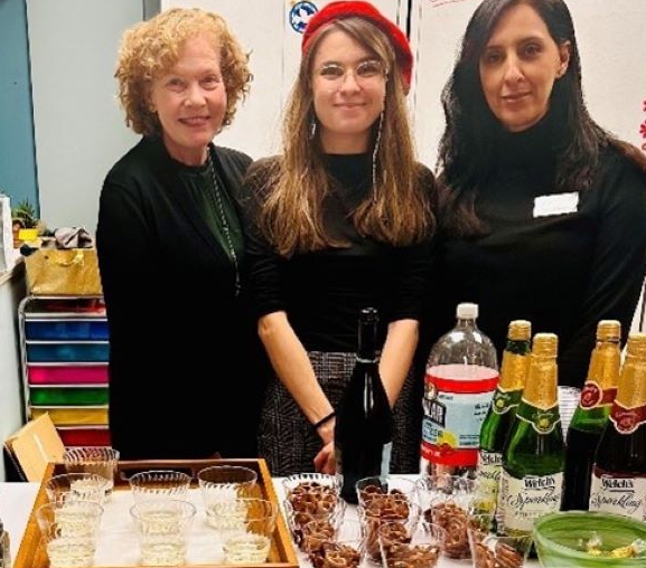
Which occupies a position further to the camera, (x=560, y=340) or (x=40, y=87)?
(x=40, y=87)

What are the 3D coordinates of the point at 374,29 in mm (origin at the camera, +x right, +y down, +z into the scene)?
(121, -599, 1823)

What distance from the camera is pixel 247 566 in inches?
36.6

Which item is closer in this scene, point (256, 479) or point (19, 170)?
point (256, 479)

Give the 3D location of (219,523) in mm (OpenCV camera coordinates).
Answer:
(-142, 330, 1053)

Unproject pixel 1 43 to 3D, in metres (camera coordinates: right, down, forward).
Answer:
(-1.27, -0.95, 3.06)

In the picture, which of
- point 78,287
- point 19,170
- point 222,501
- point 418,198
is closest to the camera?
point 222,501

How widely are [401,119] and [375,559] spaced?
1.10m

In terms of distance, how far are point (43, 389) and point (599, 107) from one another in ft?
7.33

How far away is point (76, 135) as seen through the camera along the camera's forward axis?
3135 millimetres

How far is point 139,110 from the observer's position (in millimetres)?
1806

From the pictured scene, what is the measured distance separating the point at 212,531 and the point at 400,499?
278 mm

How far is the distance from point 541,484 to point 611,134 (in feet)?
5.72

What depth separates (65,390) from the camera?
2.78m

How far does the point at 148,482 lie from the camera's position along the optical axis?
1.18 metres

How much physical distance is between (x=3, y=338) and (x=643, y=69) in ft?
7.83

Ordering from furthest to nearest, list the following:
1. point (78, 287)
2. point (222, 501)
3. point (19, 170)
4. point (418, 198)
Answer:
point (19, 170) → point (78, 287) → point (418, 198) → point (222, 501)

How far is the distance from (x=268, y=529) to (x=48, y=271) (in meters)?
1.89

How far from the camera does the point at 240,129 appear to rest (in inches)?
104

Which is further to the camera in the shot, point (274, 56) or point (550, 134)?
point (274, 56)

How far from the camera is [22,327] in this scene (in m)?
2.69

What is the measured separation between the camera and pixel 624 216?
1.93 metres

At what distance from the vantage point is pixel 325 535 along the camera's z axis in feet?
3.37
